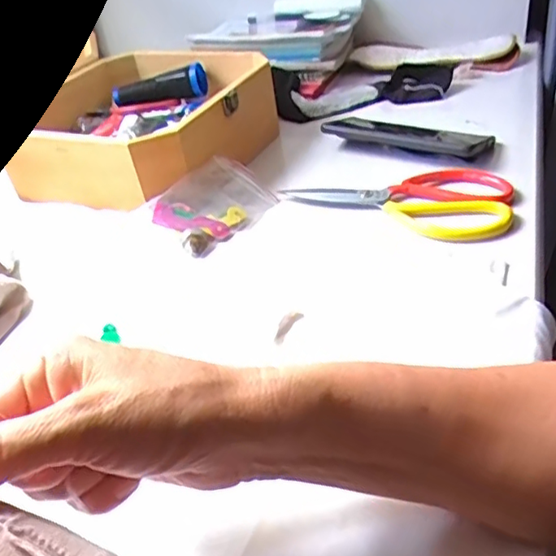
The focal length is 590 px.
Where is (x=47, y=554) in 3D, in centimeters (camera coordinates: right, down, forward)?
(-7.5, 9.1, 19.3)

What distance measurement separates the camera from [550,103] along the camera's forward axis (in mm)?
741

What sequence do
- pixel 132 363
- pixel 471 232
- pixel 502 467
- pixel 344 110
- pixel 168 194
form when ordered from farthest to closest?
1. pixel 344 110
2. pixel 168 194
3. pixel 471 232
4. pixel 502 467
5. pixel 132 363

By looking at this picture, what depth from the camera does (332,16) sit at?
2.656ft

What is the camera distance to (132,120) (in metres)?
0.650

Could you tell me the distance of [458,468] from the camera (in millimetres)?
251

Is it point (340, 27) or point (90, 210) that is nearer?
point (90, 210)

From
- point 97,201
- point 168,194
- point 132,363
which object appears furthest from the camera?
point 97,201

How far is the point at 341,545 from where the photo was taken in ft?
0.917

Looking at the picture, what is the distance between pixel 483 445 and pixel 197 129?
0.384 metres

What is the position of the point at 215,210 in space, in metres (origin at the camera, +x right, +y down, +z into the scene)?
(-0.055, -0.060, 0.523)

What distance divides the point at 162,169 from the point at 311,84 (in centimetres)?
31.6

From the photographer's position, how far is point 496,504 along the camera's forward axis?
25.7 cm

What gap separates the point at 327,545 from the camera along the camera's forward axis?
0.915 ft

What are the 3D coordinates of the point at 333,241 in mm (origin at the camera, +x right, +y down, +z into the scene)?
(49, -32, 517)

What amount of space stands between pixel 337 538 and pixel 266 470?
0.068 metres

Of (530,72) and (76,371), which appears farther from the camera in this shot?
(530,72)

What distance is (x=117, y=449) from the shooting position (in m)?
0.210

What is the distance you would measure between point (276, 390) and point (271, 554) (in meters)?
0.097

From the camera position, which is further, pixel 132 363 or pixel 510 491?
pixel 510 491

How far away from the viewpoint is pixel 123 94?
27.93 inches

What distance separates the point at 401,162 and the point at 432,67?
0.651 ft

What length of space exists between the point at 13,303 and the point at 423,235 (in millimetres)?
325
